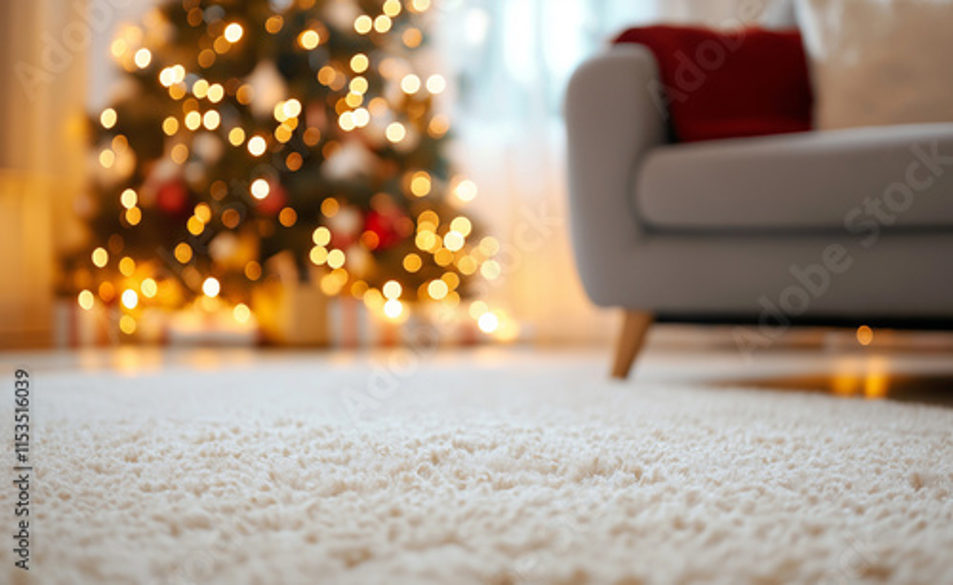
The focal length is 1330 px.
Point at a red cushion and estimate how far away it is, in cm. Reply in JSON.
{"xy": [729, 80], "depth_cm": 251.2}
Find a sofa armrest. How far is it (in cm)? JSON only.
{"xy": [608, 157], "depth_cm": 232.7}
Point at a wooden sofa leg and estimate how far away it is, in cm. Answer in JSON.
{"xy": [629, 342], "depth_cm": 236.9}
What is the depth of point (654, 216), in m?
2.282
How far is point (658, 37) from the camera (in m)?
2.443
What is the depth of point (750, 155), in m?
2.197
